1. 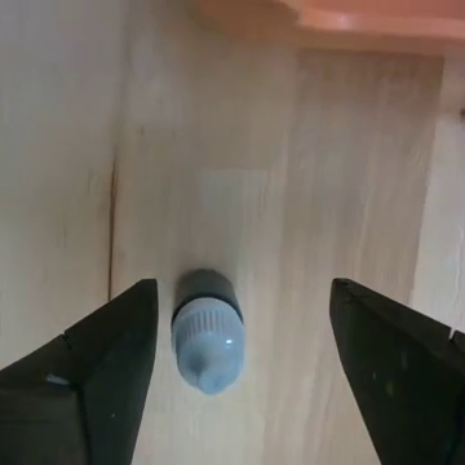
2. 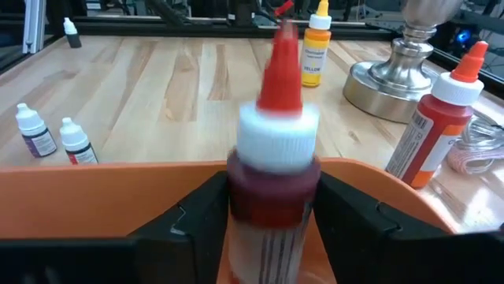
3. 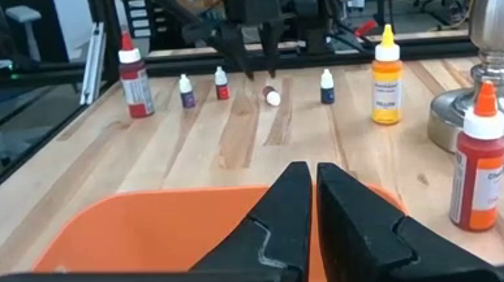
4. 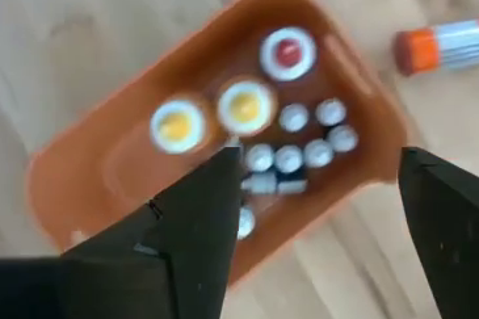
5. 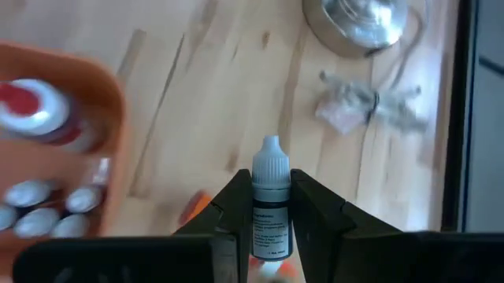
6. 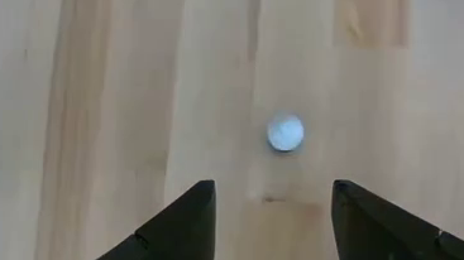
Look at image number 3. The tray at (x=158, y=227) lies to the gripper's left.
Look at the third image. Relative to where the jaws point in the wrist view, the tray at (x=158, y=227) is 11.3 cm down.
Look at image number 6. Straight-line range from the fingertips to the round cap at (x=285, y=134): 12.4 cm.
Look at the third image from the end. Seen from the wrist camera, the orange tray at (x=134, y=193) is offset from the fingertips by 12.6 cm to the left.
